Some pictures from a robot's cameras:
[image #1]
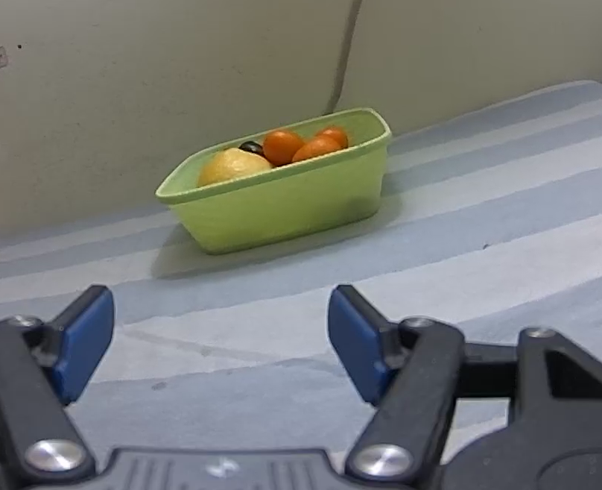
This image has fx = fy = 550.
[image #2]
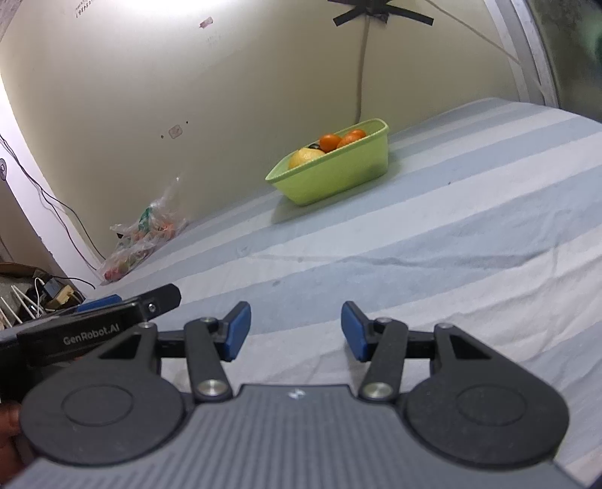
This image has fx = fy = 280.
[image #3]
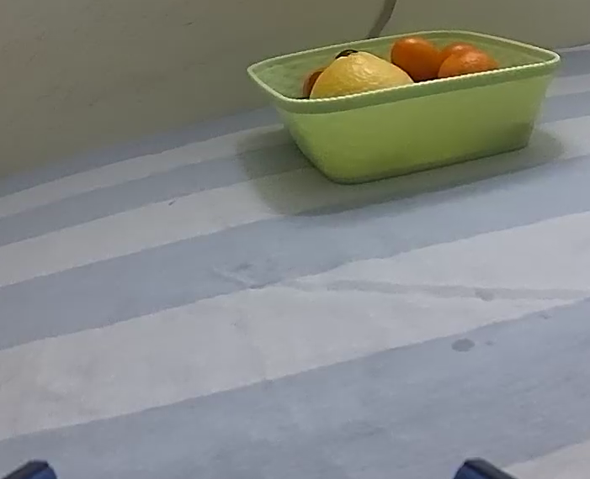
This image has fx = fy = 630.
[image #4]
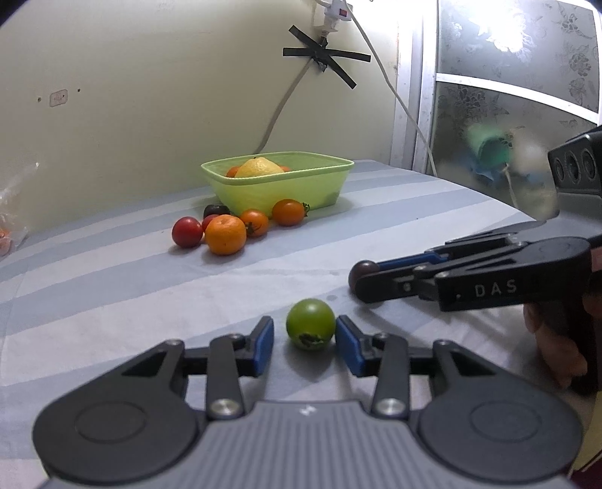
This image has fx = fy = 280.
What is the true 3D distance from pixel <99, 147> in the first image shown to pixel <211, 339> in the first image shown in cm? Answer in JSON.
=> {"result_cm": 40.7}
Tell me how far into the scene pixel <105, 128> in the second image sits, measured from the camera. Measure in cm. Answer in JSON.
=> {"result_cm": 58.2}
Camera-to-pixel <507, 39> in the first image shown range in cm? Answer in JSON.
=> {"result_cm": 57.4}
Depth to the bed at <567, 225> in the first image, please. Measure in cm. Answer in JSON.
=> {"result_cm": 29.7}
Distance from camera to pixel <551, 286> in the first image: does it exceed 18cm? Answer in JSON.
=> {"result": true}
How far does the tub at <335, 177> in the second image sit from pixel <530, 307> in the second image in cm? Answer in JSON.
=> {"result_cm": 27.1}
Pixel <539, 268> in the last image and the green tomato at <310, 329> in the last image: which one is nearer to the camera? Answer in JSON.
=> {"result": "pixel <539, 268> in the last image"}
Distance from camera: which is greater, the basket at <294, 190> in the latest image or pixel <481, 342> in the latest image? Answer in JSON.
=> {"result": "basket at <294, 190> in the latest image"}
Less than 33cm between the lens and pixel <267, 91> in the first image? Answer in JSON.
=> {"result": false}
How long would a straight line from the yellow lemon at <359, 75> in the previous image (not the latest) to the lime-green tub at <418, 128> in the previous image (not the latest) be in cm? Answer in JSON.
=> {"result_cm": 4.7}
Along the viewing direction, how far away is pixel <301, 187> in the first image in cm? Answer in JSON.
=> {"result_cm": 37.3}
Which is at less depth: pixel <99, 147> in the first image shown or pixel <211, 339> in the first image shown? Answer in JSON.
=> {"result": "pixel <211, 339> in the first image shown"}
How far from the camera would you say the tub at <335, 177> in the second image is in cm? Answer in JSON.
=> {"result_cm": 33.9}
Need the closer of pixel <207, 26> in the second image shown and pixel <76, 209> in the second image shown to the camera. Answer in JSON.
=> {"result": "pixel <207, 26> in the second image shown"}
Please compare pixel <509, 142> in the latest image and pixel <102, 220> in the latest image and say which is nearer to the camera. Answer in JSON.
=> {"result": "pixel <102, 220> in the latest image"}
